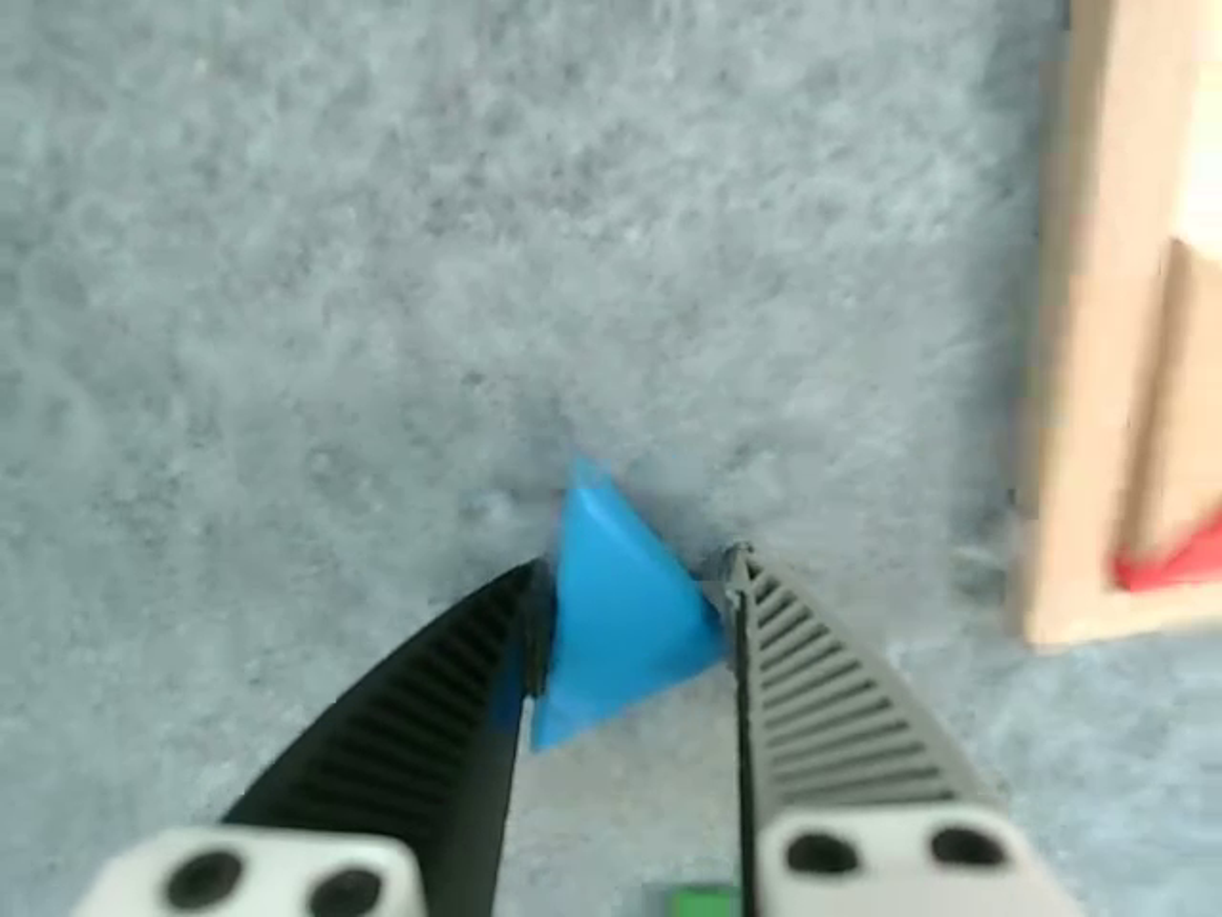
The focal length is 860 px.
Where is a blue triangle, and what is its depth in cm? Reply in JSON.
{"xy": [638, 631], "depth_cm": 11.8}
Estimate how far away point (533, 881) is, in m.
0.169
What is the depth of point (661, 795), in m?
0.157
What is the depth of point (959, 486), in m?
0.124
